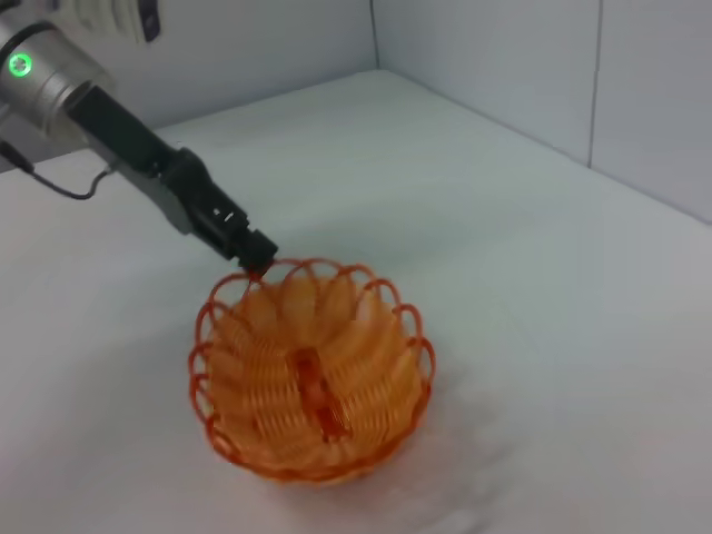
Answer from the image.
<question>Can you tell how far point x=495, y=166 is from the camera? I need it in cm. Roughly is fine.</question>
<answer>66 cm</answer>
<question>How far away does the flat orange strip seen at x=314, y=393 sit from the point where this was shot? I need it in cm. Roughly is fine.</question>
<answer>41 cm</answer>
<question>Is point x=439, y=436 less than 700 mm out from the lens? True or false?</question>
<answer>true</answer>
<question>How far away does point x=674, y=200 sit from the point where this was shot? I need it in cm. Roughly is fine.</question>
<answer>55 cm</answer>
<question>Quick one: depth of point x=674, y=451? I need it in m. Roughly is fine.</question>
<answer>0.37 m</answer>
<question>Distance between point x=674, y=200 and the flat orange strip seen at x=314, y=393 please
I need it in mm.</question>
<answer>343 mm</answer>
